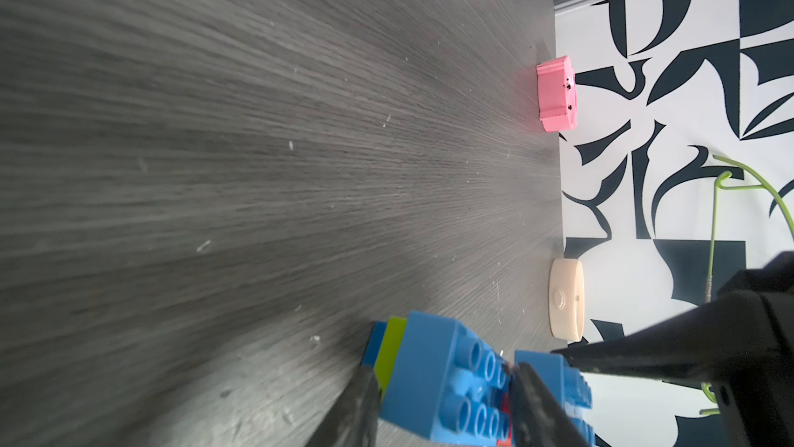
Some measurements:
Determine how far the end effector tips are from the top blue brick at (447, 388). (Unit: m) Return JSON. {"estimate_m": 0.013}
